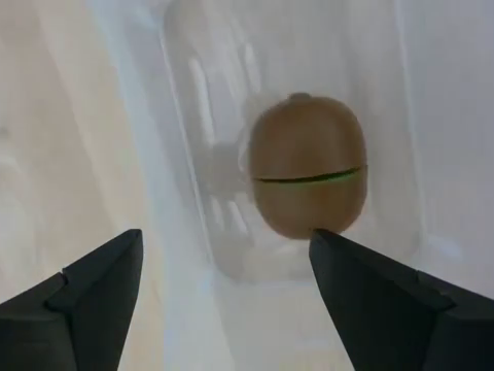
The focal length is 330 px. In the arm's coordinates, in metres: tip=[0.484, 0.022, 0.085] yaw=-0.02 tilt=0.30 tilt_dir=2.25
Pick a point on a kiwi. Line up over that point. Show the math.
Kiwi: pixel (308, 180)
Going straight down, the gripper lands at: (246, 205)
Error right in the picture ≈ 0.029 m
Error up in the picture ≈ 0.019 m
Picture right, in the arm's axes = (cos(yaw), sin(yaw)) = (cos(-0.02), sin(-0.02)) = (1.000, -0.020)
Picture up, in the arm's axes = (-sin(yaw), cos(yaw)) = (0.020, 1.000)
Move = error right × picture right + error up × picture up = 0.029 × (1.000, -0.020) + 0.019 × (0.020, 1.000) = (0.029, 0.018) m
Target = tip + move = (0.484, 0.022) + (0.029, 0.018) = (0.513, 0.040) m
Distance to move = √(0.029² + 0.018²) = 0.034 m
Already lined up (within 0.02 m)? 0.034 ≥ 0.02, so no
